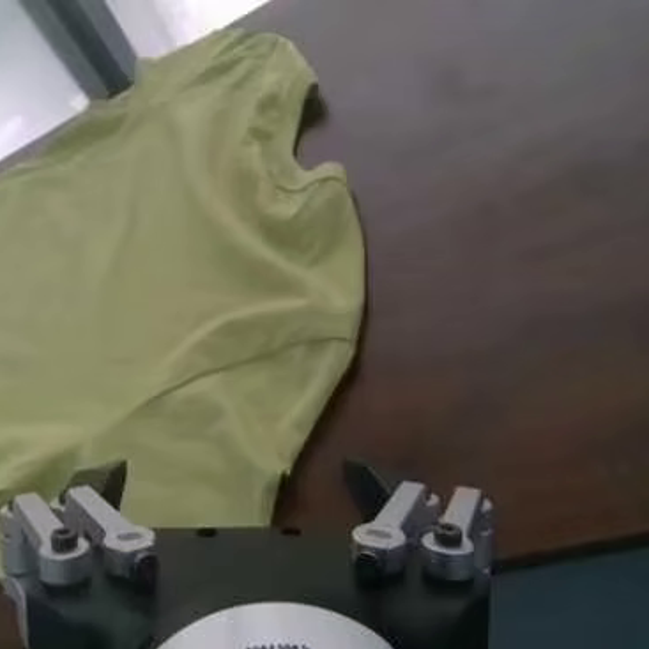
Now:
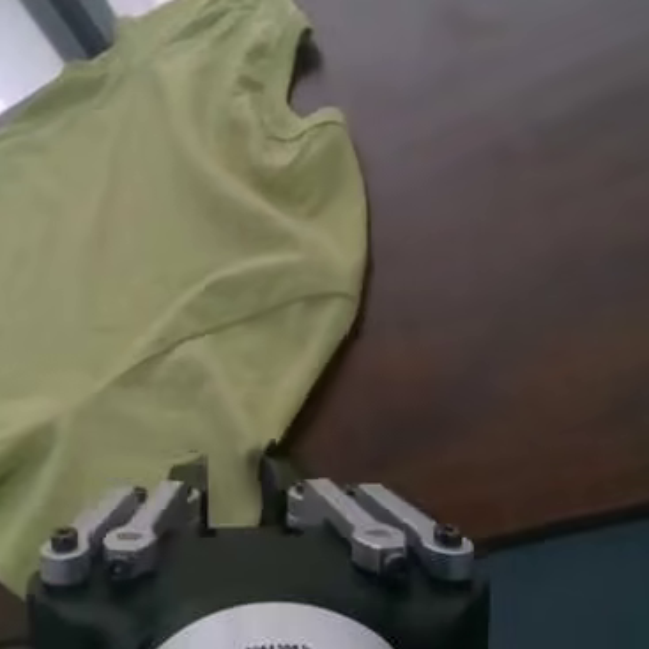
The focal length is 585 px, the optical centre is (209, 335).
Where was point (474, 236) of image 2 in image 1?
[459, 290]
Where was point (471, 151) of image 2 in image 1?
[460, 210]
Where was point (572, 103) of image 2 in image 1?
[551, 170]
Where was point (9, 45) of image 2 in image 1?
[34, 78]
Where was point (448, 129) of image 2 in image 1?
[440, 188]
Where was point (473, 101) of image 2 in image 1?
[463, 163]
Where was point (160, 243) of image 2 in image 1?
[175, 282]
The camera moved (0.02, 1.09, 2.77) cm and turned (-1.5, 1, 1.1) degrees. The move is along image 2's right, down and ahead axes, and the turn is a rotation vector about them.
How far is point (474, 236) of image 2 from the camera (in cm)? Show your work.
Match in image 1: (459, 290)
Lens distortion: small
Without the rotation = (459, 290) rotated by (1.5, -1, -1.1) degrees = (447, 270)
Disparity in y = 270 - 236 = 34 px
Pixels from centre = 270 - 335 = -65 px
Depth = (focal length * move down - pixels from centre * move ahead) / disparity = (585 * 1.09 - (-65) * 2.77) / 34 = (637.65 - (-180.05)) / 34 = 817.7 / 34 = 24.1 cm
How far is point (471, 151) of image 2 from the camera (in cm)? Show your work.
Match in image 1: (460, 210)
Lens distortion: small
Without the rotation = (460, 210) rotated by (1.5, -1, -1.1) degrees = (447, 190)
Disparity in y = 190 - 151 = 39 px
Pixels from centre = 190 - 335 = -145 px
Depth = (focal length * move down - pixels from centre * move ahead) / disparity = (585 * 1.09 - (-145) * 2.77) / 39 = (637.65 - (-401.65)) / 39 = 1039.3 / 39 = 26.6 cm
